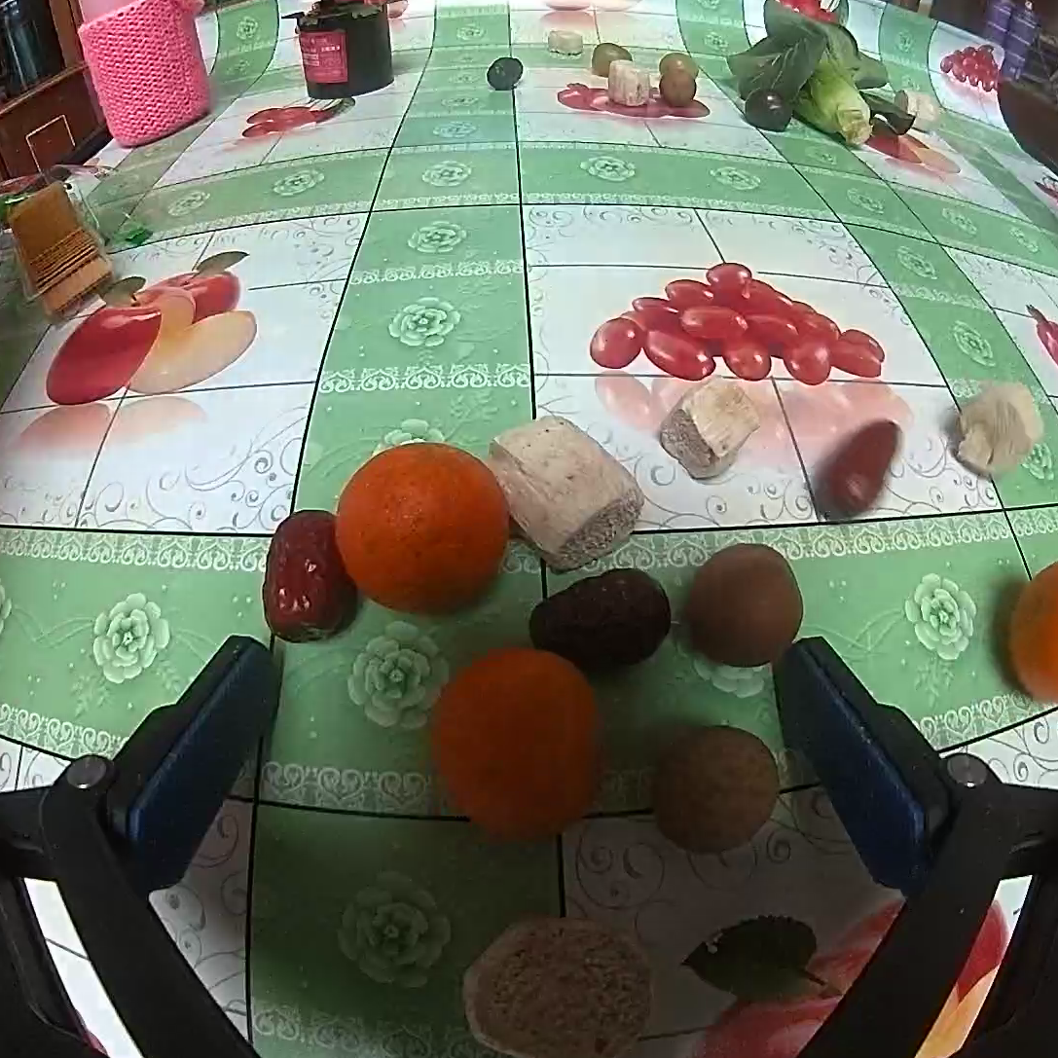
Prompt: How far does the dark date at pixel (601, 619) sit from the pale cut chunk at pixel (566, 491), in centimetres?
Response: 2.4 centimetres

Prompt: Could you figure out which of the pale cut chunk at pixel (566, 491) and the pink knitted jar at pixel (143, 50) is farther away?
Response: the pink knitted jar

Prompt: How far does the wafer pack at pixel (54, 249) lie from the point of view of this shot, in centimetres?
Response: 18.9 centimetres

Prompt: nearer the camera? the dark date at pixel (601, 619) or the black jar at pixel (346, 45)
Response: the dark date

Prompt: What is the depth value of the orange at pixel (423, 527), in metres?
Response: 0.100 metres

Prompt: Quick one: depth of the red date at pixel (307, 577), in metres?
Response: 0.107 metres

